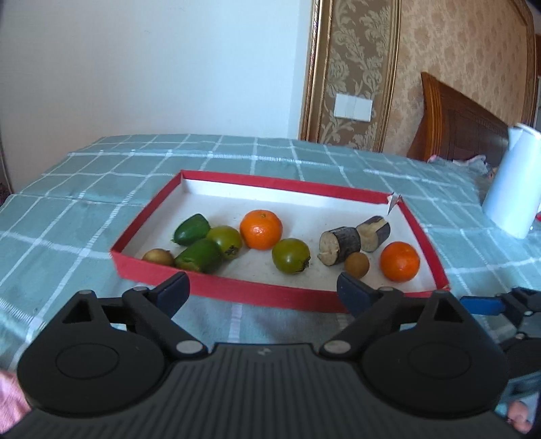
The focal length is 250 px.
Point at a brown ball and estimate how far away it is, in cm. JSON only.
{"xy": [357, 264], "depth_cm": 22.7}
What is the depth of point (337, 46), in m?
0.719
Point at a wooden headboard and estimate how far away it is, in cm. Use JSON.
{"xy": [457, 128], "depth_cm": 99.5}
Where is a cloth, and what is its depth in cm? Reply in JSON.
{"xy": [61, 227], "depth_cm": 25.6}
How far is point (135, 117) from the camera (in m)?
0.754
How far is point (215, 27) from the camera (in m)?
0.665
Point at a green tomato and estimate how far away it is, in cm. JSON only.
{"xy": [228, 238], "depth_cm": 23.0}
